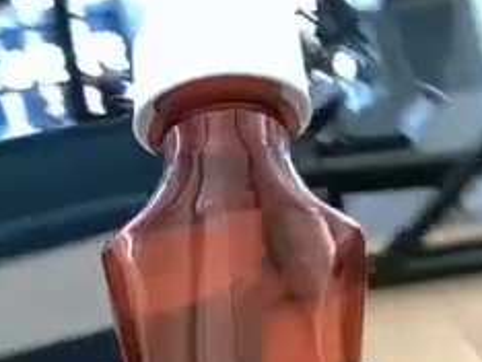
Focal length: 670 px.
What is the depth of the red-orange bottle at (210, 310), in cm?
8.7
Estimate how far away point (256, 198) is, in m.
0.086
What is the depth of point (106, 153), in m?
0.445
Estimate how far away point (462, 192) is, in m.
0.714
